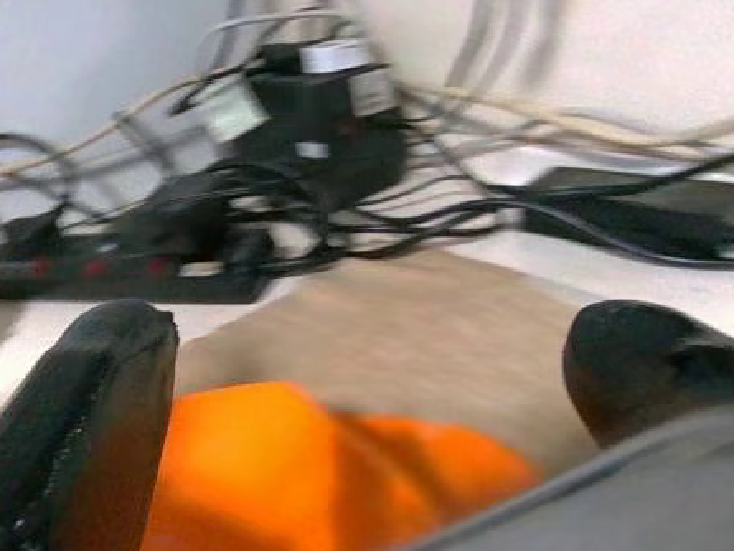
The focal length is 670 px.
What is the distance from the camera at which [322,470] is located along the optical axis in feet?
0.674

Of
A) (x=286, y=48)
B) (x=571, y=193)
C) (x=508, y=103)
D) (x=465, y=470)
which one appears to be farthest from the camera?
(x=286, y=48)

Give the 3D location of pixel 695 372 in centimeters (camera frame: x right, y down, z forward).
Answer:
(3.7, 1.1, 7.8)

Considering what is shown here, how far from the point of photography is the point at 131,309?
0.302 feet

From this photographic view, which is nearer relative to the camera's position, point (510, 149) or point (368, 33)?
point (510, 149)

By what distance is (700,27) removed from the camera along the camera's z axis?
400 mm

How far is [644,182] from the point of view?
41.8cm

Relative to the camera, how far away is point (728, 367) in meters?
0.076

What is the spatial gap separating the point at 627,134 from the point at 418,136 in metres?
0.190

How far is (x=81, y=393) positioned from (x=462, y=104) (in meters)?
0.519

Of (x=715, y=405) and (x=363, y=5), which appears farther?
(x=363, y=5)

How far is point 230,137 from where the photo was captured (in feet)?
1.819

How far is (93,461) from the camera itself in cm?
6.6

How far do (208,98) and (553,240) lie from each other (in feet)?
0.997

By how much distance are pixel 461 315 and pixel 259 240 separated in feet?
0.521

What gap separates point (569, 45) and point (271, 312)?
0.279 m

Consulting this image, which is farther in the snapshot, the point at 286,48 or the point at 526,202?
the point at 286,48

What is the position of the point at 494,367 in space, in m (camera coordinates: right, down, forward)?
(0.062, 0.046, 0.335)

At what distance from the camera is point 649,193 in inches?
16.37

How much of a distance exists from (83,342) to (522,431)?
9.53 inches

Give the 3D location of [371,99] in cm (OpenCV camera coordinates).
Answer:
(0.3, -14.7, 55.1)

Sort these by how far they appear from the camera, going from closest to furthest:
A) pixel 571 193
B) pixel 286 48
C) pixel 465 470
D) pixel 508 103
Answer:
1. pixel 465 470
2. pixel 571 193
3. pixel 508 103
4. pixel 286 48

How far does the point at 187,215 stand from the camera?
1.389 feet
